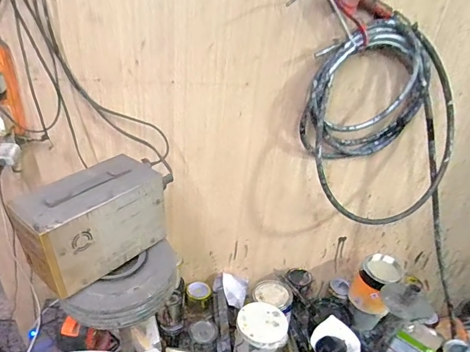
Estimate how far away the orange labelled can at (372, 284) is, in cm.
104.5
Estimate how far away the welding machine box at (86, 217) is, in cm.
70.9
